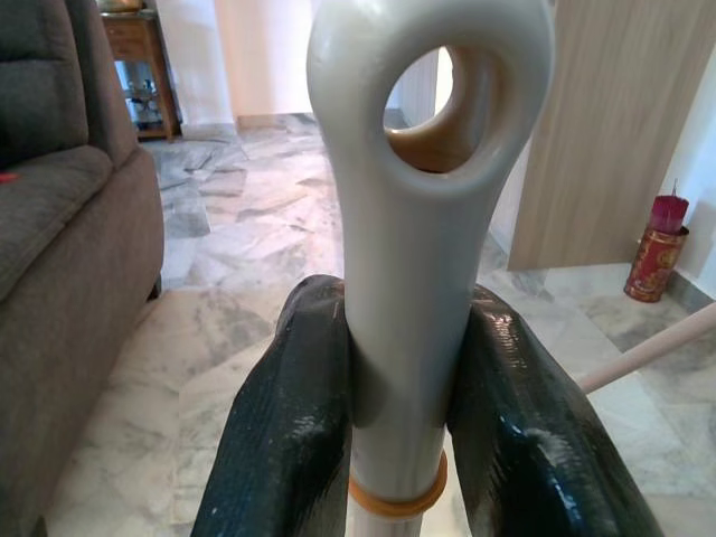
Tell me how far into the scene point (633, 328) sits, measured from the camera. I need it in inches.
~48.5 in
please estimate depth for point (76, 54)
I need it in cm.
~93.7 cm
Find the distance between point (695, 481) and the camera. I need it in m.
~0.876 m
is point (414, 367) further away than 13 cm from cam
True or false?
false
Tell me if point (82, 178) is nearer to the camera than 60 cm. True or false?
false
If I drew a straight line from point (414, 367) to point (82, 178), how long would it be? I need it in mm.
~1004 mm
